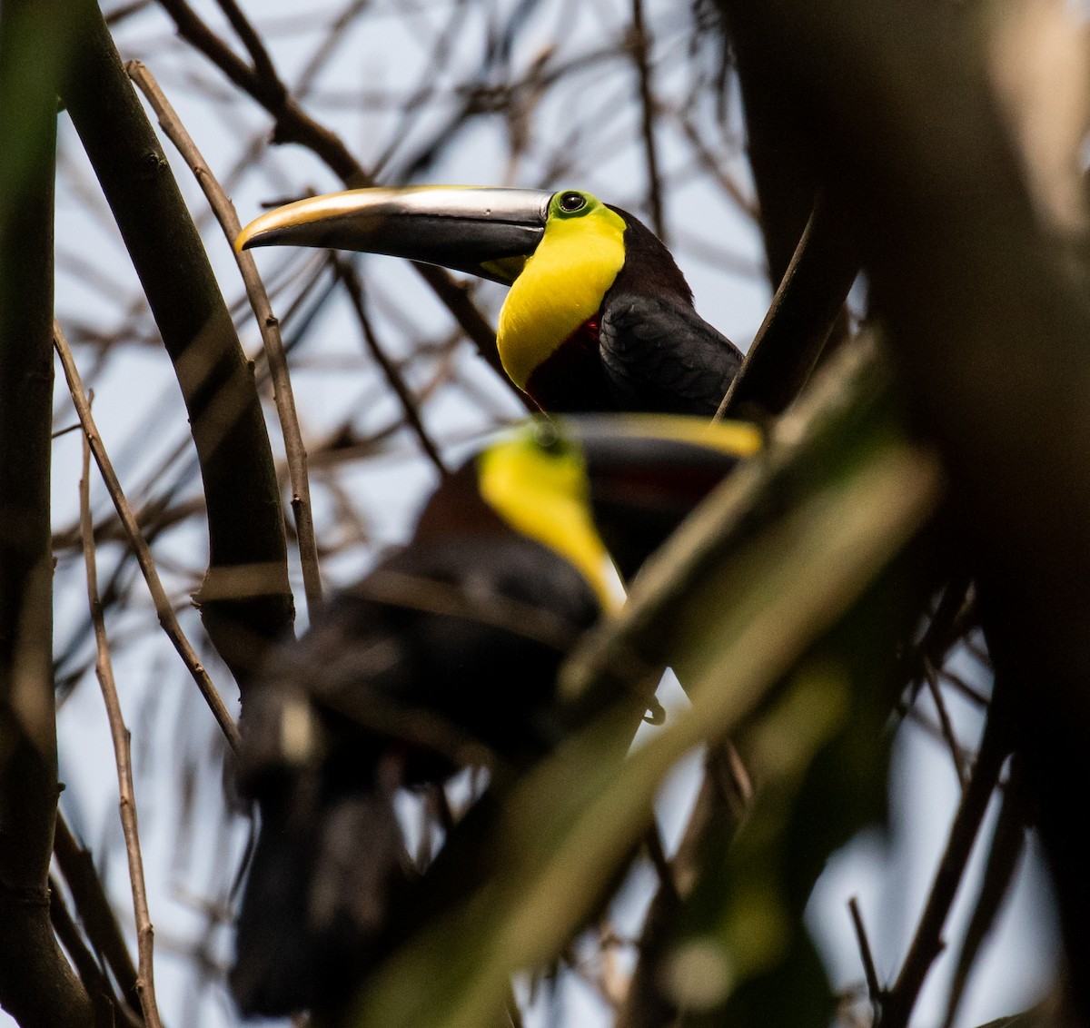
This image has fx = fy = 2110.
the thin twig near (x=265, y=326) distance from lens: 92.4 cm.
